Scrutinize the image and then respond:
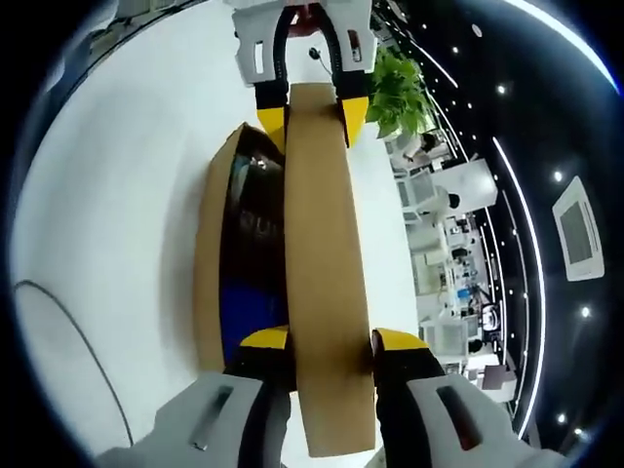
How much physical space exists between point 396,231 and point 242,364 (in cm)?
81.4

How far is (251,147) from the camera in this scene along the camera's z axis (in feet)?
0.716

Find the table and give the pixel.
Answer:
[107,195]

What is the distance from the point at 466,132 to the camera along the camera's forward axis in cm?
417.3

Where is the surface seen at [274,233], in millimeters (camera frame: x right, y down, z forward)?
(-58, -5, 228)

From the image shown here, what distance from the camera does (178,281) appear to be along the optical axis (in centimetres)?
18.2

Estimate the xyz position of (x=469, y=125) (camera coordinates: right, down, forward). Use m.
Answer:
(3.795, -2.987, 3.842)

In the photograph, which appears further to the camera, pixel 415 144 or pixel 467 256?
pixel 467 256

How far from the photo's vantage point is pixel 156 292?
157 millimetres

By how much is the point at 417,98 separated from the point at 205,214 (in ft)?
2.143

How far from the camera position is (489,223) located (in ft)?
14.817

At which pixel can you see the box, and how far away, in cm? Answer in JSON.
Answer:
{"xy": [210, 253], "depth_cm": 16.4}

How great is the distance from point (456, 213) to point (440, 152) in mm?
1772

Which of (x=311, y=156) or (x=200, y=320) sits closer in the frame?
(x=311, y=156)

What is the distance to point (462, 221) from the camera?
16.682 ft

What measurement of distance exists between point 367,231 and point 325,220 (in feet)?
1.573

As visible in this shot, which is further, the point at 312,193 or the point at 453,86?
the point at 453,86

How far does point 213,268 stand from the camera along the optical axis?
153 mm

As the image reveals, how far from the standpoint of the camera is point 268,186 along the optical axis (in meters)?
0.235
